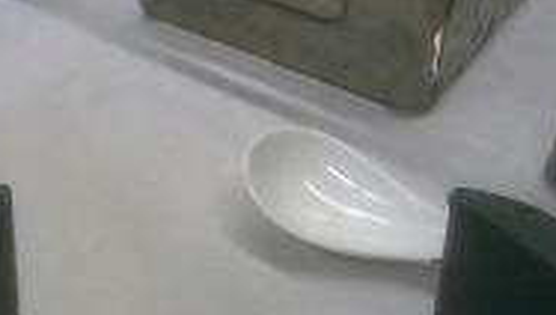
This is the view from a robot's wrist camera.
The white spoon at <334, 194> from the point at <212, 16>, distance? Around 10.9 cm
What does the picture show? A glossy spoon rests on a pale surface between dark gripper fingers, with a greenish-grey glassy object behind it.
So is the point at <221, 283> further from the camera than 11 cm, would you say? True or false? True
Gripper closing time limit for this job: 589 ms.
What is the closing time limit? 589 ms
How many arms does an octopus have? An octopus has eight arms.
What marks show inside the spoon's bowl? Bright streaks of reflected light
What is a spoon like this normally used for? It is normally used for eating or serving soup.
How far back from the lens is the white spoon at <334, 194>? Around 22.4 cm
